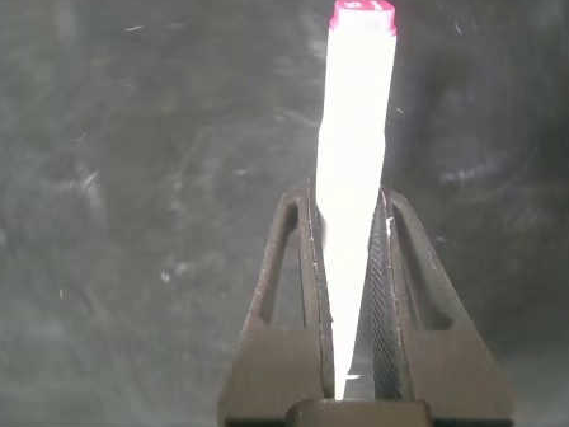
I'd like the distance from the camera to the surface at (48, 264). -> It's about 22.5 centimeters away.
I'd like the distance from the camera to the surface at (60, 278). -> It's about 22.8 centimeters away.
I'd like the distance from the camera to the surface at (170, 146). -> It's about 18.1 centimeters away.
